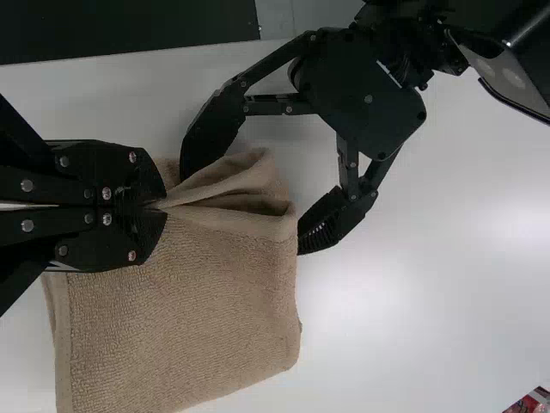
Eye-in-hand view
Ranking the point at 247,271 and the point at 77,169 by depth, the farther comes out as the point at 247,271.
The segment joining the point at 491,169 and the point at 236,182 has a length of 35.2 cm.
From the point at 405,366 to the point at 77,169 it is 45.2 cm.
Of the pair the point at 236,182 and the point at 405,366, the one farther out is the point at 405,366.
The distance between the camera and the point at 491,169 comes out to 41.5 cm.
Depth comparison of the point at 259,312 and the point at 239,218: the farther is the point at 259,312.
